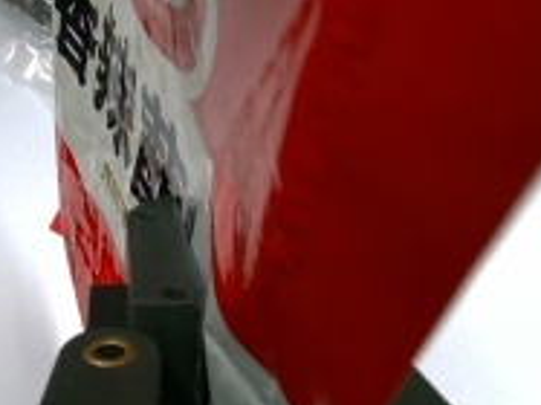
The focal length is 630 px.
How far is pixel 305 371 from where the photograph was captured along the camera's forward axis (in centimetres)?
6.3

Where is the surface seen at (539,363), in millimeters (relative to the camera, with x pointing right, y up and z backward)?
(101, -62, -269)

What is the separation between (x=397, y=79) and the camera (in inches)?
1.83

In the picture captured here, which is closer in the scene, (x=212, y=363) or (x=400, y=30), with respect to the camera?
(x=400, y=30)

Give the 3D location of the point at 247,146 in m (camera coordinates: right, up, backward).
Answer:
(-0.002, 0.006, -0.063)

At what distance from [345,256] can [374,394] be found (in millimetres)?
12

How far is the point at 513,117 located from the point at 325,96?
1.4 cm

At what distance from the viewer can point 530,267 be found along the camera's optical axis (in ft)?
0.99

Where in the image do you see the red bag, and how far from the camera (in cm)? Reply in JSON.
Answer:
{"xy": [363, 105], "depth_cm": 4.9}

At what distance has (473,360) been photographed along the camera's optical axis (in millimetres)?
265

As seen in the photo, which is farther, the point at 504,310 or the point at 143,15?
the point at 504,310

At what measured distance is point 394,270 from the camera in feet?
0.17

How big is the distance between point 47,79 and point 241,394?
0.29 metres

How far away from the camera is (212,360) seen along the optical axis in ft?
0.26

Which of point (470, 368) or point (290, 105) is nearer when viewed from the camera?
point (290, 105)

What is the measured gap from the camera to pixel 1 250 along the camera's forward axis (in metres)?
0.25

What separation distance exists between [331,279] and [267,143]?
1.3 centimetres

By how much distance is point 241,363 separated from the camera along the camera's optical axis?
0.236 feet
